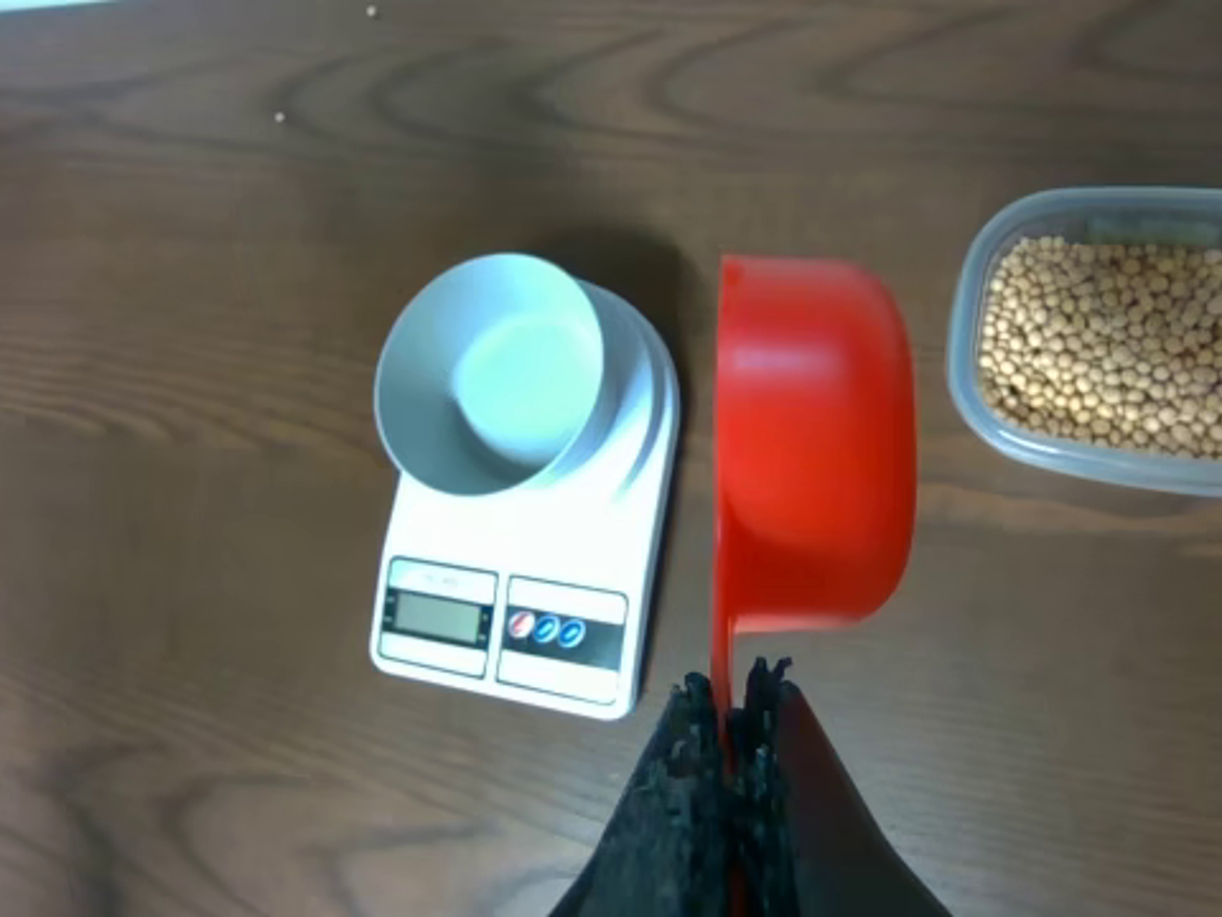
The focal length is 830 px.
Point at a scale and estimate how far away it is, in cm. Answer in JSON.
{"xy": [518, 564], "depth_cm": 42.5}
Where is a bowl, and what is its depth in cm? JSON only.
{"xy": [1207, 217], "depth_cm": 33.0}
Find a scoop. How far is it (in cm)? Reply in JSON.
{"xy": [810, 380], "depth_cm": 10.0}
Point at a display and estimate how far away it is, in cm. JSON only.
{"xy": [431, 615], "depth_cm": 43.6}
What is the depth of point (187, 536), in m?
0.52
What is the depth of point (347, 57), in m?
0.57
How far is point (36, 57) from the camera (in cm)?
67.2
